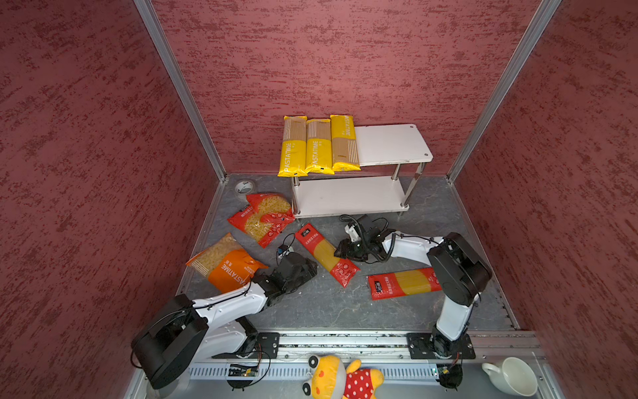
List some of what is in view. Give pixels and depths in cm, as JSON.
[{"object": "white ceramic cup", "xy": [513, 376], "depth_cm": 69.9}, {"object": "yellow plush toy", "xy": [329, 377], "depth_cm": 64.2}, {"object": "aluminium base rail", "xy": [277, 371], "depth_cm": 71.5}]
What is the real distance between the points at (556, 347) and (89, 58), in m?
1.460
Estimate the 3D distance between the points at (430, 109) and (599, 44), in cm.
46.1
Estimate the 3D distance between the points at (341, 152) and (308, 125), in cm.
18.0
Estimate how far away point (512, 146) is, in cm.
87.3
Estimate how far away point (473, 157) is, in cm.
110.9
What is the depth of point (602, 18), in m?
0.592
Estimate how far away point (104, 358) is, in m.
0.608
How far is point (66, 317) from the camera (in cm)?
52.3
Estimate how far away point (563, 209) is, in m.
0.684
